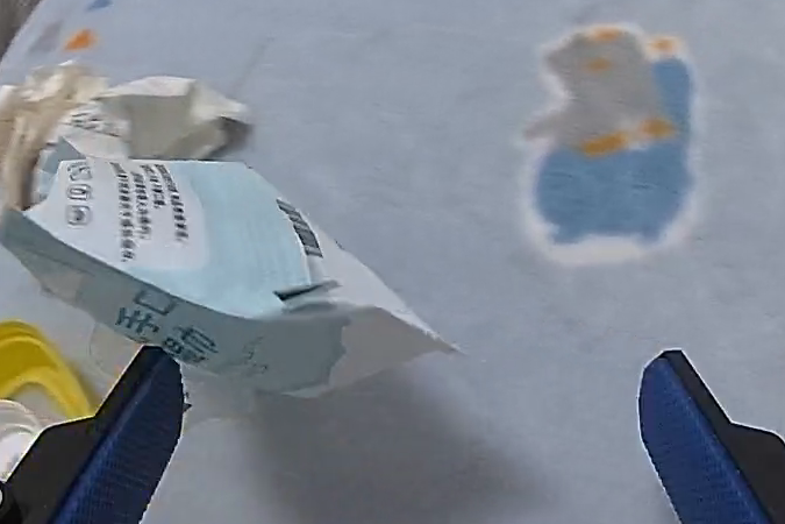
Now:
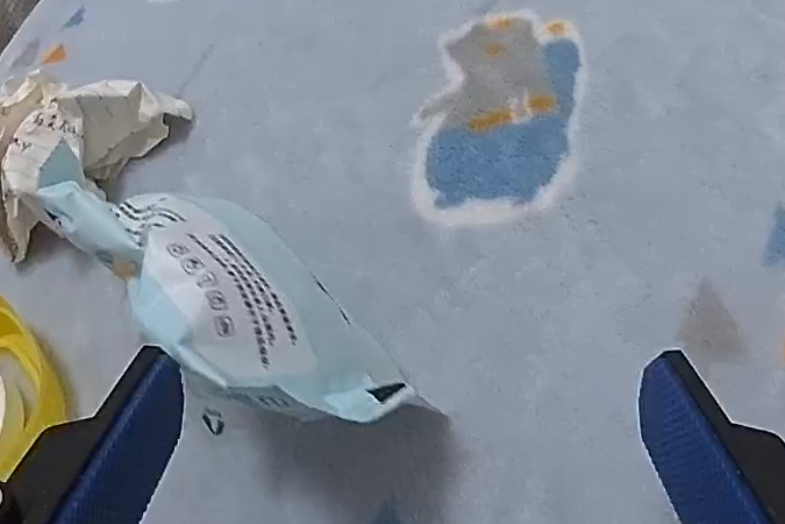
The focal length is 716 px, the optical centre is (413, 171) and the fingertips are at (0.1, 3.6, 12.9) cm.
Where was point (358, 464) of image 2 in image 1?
[459, 510]
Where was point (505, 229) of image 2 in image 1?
[632, 270]
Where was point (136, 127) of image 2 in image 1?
[187, 131]
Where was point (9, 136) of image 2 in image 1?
[42, 139]
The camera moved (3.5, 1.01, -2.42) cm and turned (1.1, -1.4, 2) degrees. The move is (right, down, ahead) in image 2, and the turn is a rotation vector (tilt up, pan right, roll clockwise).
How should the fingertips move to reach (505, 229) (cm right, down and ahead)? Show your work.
Match in image 1: (632, 270)
Lens distortion: small
With the camera's turn undone = (632, 270) rotated by (-1.1, 1.4, -2) degrees = (656, 277)
Shift in x = 656 - 505 = 151 px
Pixels from centre = 656 - 413 = 243 px
Depth = (focal length × move right - pixels from centre × move ahead) / shift = (716 × 3.5 - 243 × (-2.42)) / 151 = (2506 - (-588.06)) / 151 = 3094.06 / 151 = 20.5 cm
Right of the camera = (x - centre x) × depth / focal length = (505 - 413) × 20.5 / 716 = 2.6 cm
Down from the camera = (y - centre y) × depth / focal length = (229 - 171) × 20.5 / 716 = 1.7 cm
Offset = (right, down, depth) - fingertips = (2.6, 1.7, 20.5) - (0.1, 3.6, 12.9) = (2.5, -1.9, 7.6) cm
Would closing now pinch that exact spot? no
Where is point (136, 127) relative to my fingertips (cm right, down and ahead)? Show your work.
Match in image 1: (187, 131)
Lens distortion: too large to triangulate
Depth ≈ 25.1 cm
Right of the camera ≈ -10.3 cm
Down from the camera ≈ -1.6 cm
Offset = (right, down, depth) - fingertips = (-10.3, -1.6, 25.1) - (0.1, 3.6, 12.9) = (-10.4, -5.2, 12.2) cm
Would closing now pinch that exact spot? no
